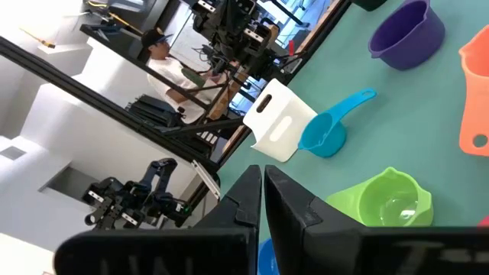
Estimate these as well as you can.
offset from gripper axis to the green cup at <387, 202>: Right 14 cm / down 10 cm.
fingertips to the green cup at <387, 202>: 21 cm.
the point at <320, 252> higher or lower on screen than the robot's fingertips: Lower.
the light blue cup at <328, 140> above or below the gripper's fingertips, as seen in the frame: Above.
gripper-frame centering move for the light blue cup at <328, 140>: Right 12 cm / down 8 cm.
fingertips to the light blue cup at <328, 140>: 30 cm.
